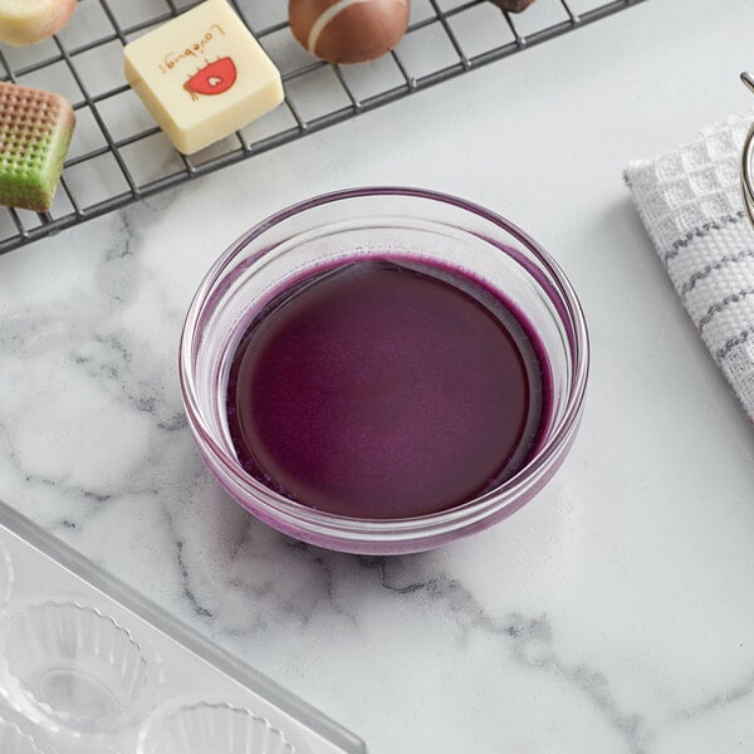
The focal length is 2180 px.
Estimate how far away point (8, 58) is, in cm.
45.6
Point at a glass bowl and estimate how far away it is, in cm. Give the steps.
Position in the image: (380, 240)
Edges: (180, 357), (583, 327)
Size in the image = √((583 − 180)² + (357 − 327)²) = 404 px
Actual size ≈ 7.7 cm
Depth = focal length × actual size ÷ size in the image = 2180 × 7.7 ÷ 404 = 41.5 cm
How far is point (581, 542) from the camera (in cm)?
41.1
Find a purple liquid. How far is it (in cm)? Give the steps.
Position in the image: (386, 390)
Edges: (228, 397), (544, 385)
Size in the image = √((544 − 228)² + (397 − 385)²) = 316 px
Actual size ≈ 5.9 cm
Depth = focal length × actual size ÷ size in the image = 2180 × 5.9 ÷ 316 = 40.7 cm
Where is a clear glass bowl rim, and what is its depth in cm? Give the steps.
Position in the image: (424, 522)
Edges: (179, 375), (582, 390)
Size in the image = √((582 − 179)² + (390 − 375)²) = 403 px
Actual size ≈ 7.2 cm
Depth = focal length × actual size ÷ size in the image = 2180 × 7.2 ÷ 403 = 38.9 cm
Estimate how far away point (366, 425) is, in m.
0.40
